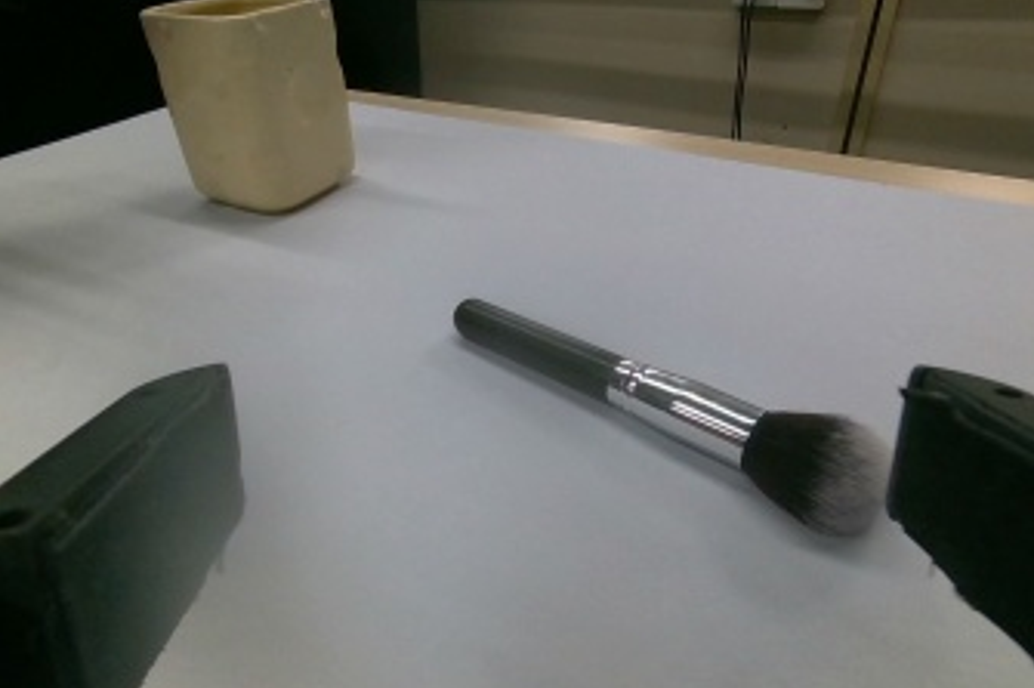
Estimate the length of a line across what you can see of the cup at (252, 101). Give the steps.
Physical size: about 9.7 cm
Edge pixels: (172, 117), (342, 85)
Apparent size = sqrt((342 - 172)^2 + (117 - 85)^2) = 173 px
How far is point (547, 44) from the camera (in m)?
1.571
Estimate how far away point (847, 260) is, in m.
0.315
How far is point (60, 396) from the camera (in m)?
0.261
